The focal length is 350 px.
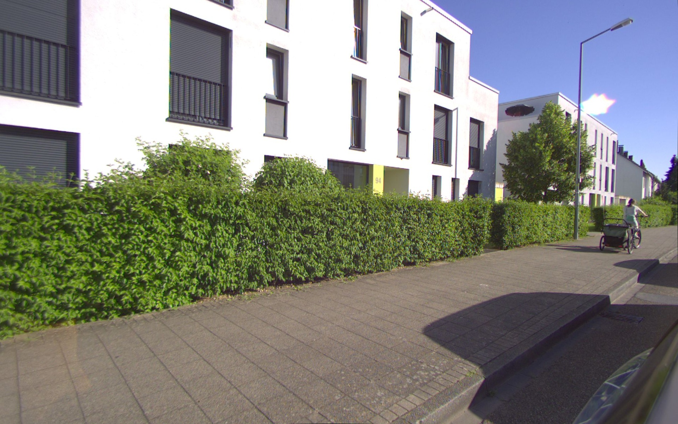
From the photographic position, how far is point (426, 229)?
7805 mm

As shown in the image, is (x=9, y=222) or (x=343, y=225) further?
(x=343, y=225)

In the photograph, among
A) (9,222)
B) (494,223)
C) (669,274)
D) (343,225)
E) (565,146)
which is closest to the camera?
(9,222)

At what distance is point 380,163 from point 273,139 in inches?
170

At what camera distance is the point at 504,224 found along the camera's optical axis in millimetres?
10931

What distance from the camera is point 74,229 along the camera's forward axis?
371 cm

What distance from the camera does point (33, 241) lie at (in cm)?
348

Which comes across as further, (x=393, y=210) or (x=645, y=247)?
(x=645, y=247)

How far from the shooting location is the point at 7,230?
11.2 ft

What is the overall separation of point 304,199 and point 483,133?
47.6 feet

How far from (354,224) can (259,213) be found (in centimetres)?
188

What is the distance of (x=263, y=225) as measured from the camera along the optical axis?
5225 mm

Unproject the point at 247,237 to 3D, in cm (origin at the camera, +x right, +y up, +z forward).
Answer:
(-126, -41, 503)

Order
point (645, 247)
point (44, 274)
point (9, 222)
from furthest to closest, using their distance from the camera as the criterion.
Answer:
point (645, 247) → point (44, 274) → point (9, 222)

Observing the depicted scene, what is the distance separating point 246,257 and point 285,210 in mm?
925

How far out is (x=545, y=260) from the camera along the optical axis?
8810 millimetres

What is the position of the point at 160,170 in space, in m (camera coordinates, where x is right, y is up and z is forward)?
(-2.65, 0.55, 5.33)

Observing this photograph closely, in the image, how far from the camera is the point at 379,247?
22.5 ft

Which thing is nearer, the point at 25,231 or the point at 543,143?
the point at 25,231

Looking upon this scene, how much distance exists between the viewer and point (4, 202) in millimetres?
3351

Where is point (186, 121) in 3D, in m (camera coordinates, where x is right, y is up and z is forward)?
(-3.32, 1.88, 7.88)

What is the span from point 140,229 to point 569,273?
26.0 ft

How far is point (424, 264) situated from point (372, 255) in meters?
1.71
